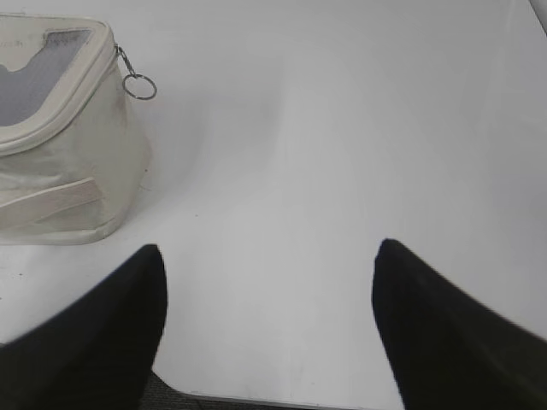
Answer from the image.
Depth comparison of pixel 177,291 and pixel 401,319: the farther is pixel 177,291.
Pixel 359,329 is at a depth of 0.319 m.
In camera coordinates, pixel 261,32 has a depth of 0.539 m.
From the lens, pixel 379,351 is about 0.310 m away.
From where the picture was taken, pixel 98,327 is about 0.078 m away.
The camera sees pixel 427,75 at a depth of 0.483 m.
